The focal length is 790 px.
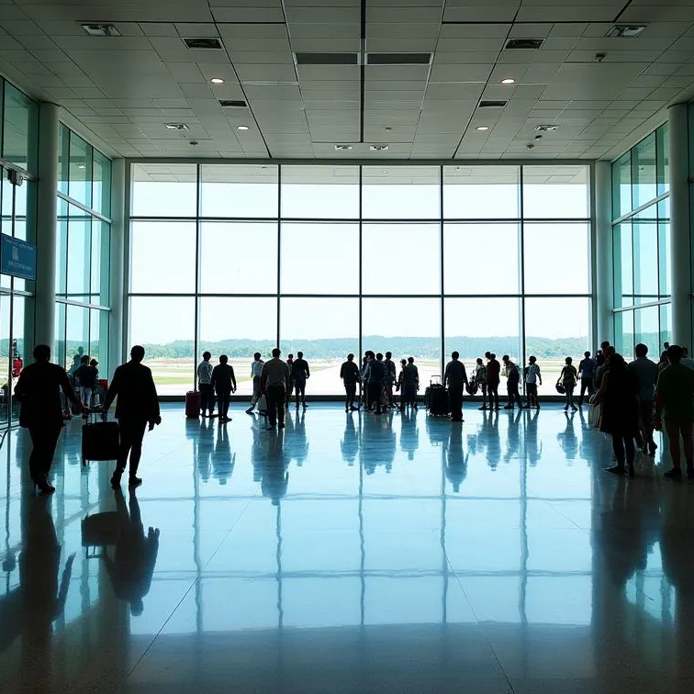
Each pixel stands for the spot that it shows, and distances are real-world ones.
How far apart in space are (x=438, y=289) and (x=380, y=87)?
847 centimetres

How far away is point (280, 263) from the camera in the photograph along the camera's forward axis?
23.0 metres

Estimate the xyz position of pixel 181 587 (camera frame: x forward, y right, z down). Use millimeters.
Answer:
(4894, -1011, 1469)

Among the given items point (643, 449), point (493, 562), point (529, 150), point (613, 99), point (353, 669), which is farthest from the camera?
point (529, 150)

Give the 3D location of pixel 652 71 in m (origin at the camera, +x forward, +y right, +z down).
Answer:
(14.63, 5.79, -5.24)

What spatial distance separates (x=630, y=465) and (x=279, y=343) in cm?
1464

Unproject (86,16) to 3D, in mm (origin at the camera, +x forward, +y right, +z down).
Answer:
(12152, -4072, -5182)

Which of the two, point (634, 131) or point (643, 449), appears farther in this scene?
point (634, 131)

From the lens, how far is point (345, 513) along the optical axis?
7.14 meters

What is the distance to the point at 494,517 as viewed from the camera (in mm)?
6986

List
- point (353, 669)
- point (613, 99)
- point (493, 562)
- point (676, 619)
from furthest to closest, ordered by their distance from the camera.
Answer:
point (613, 99) > point (493, 562) > point (676, 619) > point (353, 669)

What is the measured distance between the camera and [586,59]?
1392 centimetres

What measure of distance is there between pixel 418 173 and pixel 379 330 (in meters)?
4.79

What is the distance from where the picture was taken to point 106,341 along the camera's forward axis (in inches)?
877

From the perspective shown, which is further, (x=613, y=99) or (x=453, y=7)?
(x=613, y=99)

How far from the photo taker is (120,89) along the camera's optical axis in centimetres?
1589

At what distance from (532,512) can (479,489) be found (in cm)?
129

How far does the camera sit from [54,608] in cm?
457

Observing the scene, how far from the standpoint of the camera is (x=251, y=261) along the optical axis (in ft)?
75.4

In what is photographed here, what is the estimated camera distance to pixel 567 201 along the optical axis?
23392 millimetres

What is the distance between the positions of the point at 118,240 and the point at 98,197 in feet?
4.69

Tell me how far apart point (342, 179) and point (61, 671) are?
20.6 meters

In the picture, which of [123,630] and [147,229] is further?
[147,229]
